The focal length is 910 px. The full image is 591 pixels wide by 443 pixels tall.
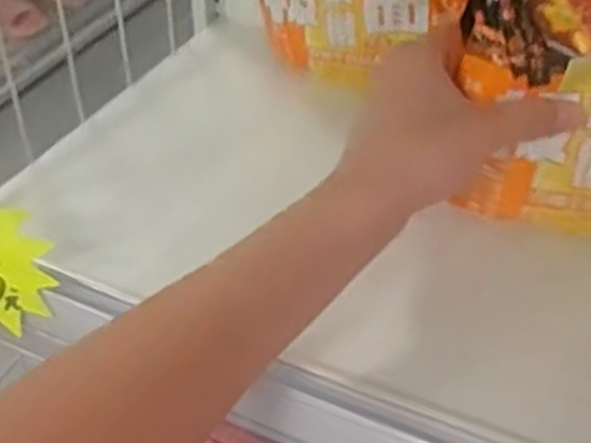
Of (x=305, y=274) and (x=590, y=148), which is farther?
(x=590, y=148)

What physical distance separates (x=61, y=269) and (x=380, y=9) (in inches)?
10.32

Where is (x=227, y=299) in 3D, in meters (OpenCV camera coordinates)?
(-0.027, 0.031, 0.356)

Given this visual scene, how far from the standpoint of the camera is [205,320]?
350mm

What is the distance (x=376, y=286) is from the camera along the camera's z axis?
460 mm

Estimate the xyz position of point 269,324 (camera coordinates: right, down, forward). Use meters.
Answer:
(-0.011, 0.042, 0.366)

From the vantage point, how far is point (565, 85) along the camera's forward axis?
0.437m

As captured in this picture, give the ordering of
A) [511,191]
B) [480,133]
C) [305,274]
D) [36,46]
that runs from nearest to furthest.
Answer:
[305,274] → [480,133] → [511,191] → [36,46]

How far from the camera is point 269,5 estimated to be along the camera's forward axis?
2.042ft

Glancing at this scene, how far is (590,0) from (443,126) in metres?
0.096

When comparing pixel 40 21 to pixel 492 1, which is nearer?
pixel 492 1

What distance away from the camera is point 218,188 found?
551 millimetres

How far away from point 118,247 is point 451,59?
201 mm

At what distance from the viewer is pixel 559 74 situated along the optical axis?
43.3 centimetres

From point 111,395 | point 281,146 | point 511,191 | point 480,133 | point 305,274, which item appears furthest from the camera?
point 281,146

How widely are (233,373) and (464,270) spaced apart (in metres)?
0.166

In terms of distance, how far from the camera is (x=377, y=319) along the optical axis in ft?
1.468

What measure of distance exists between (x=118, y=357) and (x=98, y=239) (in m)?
0.171

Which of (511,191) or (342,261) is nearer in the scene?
(342,261)

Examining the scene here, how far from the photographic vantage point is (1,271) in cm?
48.1

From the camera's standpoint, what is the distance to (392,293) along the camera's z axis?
1.507 ft

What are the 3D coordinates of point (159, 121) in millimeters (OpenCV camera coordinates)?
(-90, -66, 606)

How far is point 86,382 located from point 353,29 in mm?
343
